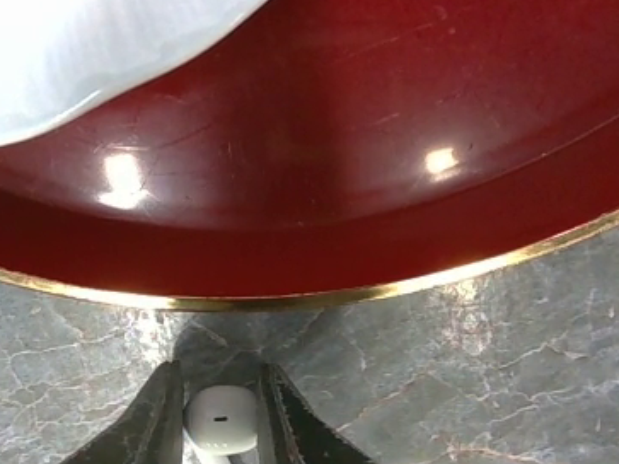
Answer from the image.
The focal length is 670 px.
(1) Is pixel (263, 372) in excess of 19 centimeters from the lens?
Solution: no
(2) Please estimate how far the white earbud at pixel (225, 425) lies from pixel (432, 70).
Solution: roughly 8.6 centimeters
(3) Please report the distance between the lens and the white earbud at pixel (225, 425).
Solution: roughly 14.6 centimeters
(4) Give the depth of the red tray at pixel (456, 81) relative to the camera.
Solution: roughly 13.5 centimeters
